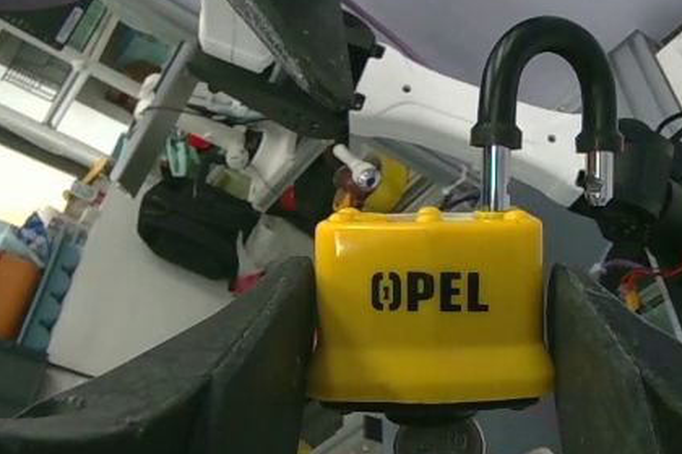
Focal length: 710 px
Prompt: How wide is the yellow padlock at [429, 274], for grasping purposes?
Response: Width-wise, the yellow padlock at [429, 274] comes in at 4.2 cm.

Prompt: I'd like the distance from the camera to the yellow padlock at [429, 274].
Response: The yellow padlock at [429, 274] appears at a camera distance of 13.2 cm.

